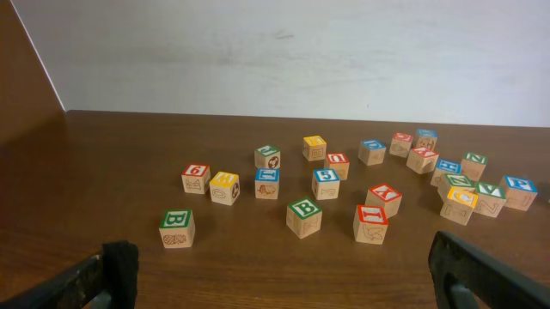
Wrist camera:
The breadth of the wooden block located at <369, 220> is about 1.4 in.
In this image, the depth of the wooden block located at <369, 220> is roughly 12.1 in.
